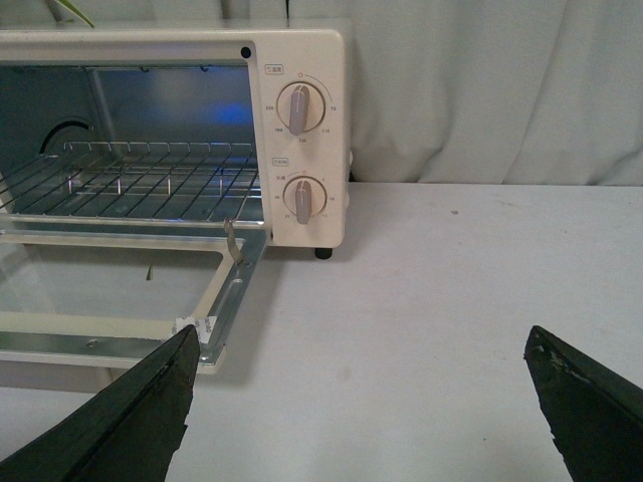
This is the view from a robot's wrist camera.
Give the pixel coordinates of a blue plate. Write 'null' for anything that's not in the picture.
null
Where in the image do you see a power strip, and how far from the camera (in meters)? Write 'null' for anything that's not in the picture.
null
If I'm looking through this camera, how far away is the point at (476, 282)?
roughly 0.375m
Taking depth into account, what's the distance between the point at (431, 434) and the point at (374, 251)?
roughly 0.209m
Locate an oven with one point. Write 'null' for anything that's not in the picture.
(302, 121)
